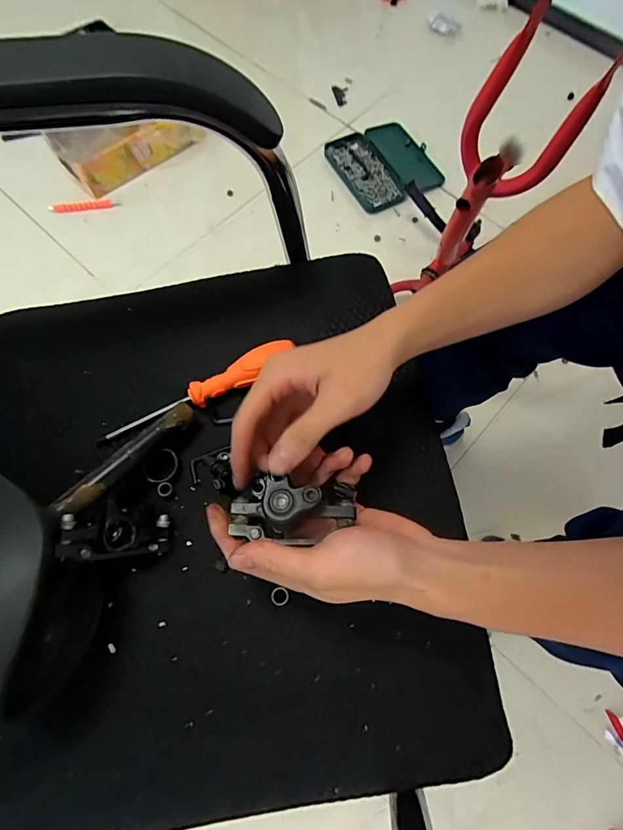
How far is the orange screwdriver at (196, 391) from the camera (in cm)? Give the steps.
Edge pixels: (103, 444), (292, 341)
Physical size across the line of sight ≈ 19.8 cm
Size in the image = √((292 − 103)² + (444 − 341)²) = 215 px
Focal length ≈ 420 px
Distance from the camera = focal length × physical size / size in the image = 420 × 19.8 / 215 = 38.7 cm
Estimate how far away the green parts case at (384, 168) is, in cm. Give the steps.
Edge pixels: (343, 182), (423, 148)
Physical size across the line of sight ≈ 22.7 cm
Size in the image = √((423 − 343)² + (182 − 148)²) = 87 px
Distance from the camera = focal length × physical size / size in the image = 420 × 22.7 / 87 = 109.6 cm
